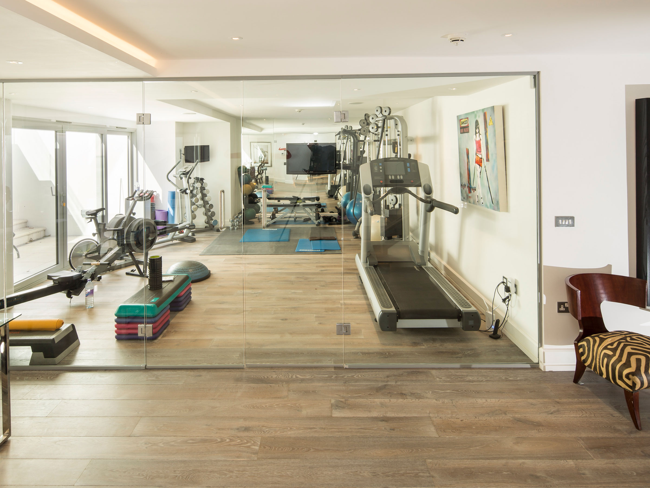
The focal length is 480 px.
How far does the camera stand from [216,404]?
315 cm

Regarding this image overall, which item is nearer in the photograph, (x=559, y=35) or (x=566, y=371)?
(x=559, y=35)

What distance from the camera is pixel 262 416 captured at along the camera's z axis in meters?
2.99

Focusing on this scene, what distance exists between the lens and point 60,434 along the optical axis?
2772 mm

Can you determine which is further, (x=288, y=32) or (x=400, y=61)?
(x=400, y=61)

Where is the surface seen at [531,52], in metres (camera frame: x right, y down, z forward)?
(1.49, -1.38, 3.54)

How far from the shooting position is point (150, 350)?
12.5ft

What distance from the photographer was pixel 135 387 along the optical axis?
3.42 metres

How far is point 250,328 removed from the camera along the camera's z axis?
3.84 m

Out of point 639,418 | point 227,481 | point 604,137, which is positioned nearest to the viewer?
point 227,481

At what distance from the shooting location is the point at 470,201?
153 inches

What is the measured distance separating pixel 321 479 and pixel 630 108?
3338 mm

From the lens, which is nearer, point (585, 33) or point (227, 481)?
point (227, 481)

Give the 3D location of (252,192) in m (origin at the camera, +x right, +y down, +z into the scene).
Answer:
(-0.57, -0.40, 3.80)

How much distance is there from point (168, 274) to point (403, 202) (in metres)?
1.94

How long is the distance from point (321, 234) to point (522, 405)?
185 centimetres

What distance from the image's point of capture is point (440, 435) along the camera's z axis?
2.77 m

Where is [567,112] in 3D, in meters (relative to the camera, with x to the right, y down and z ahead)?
(1.77, -0.96, 3.58)

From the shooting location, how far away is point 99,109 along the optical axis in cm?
371

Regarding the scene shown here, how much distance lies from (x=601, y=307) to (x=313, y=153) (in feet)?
8.05

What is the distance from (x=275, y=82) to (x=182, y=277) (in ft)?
5.52

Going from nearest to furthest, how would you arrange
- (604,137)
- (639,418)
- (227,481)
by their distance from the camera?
(227,481)
(639,418)
(604,137)

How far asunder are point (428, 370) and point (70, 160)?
126 inches
